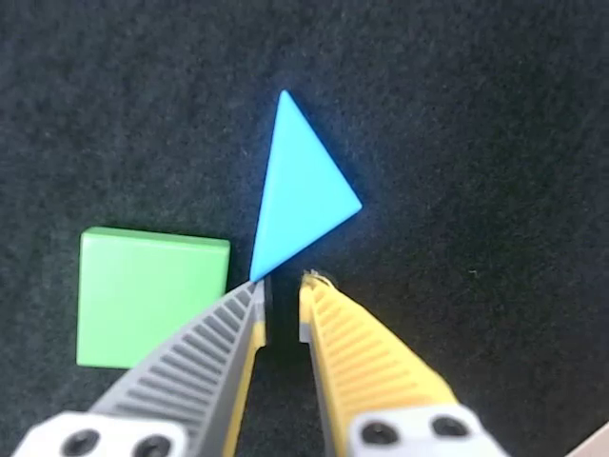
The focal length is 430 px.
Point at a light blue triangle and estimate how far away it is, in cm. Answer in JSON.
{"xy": [303, 194], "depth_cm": 10.6}
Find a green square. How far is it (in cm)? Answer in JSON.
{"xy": [147, 299], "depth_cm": 10.9}
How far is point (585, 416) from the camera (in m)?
0.14
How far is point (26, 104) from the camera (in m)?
0.10
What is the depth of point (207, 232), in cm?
11.5
